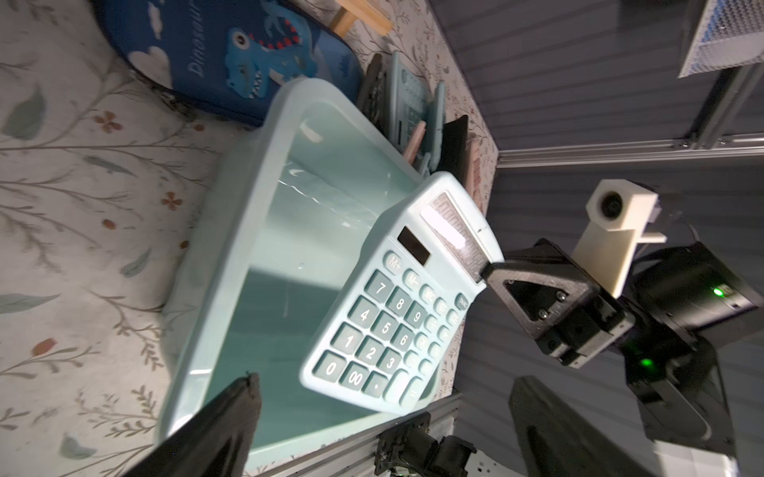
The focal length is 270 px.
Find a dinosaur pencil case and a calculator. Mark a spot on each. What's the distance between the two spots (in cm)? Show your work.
Dinosaur pencil case: at (230, 53), depth ≈ 21.5 cm
Calculator: at (397, 306), depth ≈ 17.0 cm
Difference across the image ≈ 22.3 cm
Depth difference = 21.5 − 17.0 = 4.5 cm
Total distance = √(difference across the image² + depth difference²) = √(22.3² + 4.5²) = 22.7 cm
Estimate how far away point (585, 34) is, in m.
0.486
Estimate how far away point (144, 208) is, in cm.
21.3
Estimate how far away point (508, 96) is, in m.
0.672
